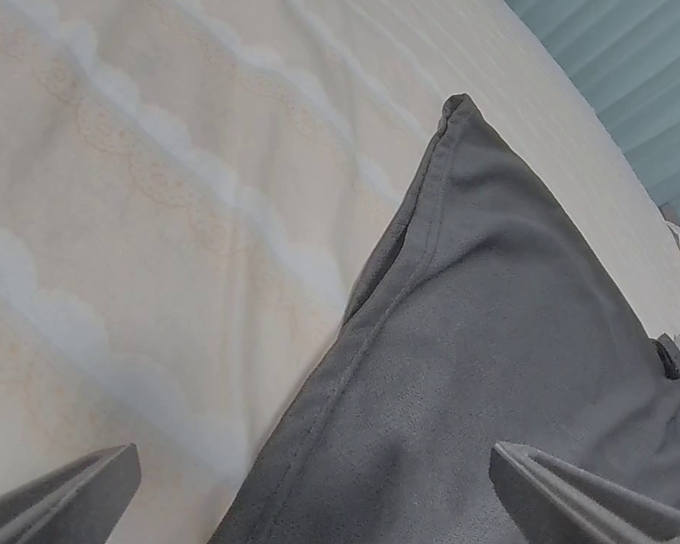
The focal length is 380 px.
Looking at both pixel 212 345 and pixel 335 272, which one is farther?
pixel 335 272

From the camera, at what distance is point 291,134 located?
169 millimetres

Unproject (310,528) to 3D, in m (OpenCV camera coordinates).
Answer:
(-0.008, 0.080, 0.106)

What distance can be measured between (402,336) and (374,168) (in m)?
0.09

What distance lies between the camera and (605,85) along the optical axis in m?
1.21

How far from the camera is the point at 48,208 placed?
98mm

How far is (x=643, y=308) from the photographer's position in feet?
1.49

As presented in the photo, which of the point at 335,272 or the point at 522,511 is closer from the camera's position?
the point at 522,511

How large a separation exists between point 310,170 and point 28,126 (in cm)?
11.4

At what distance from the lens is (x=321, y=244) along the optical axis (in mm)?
156

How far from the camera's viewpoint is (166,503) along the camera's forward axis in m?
0.09

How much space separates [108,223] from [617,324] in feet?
1.34

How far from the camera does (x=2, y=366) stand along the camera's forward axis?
7.7 centimetres

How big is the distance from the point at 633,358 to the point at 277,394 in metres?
0.37

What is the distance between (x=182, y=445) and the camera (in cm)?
9.8

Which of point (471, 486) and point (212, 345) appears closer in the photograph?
point (212, 345)

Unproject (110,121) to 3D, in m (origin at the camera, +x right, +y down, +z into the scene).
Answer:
(-0.084, -0.056, 0.121)

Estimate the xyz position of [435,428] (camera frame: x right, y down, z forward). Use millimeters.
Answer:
(40, 65, 151)

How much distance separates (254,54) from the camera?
17.6cm

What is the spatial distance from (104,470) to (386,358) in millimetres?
107

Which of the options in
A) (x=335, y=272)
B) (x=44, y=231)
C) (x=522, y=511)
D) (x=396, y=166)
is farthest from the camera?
(x=396, y=166)

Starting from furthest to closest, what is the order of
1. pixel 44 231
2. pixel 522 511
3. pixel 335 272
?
pixel 335 272, pixel 44 231, pixel 522 511

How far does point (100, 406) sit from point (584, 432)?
272mm
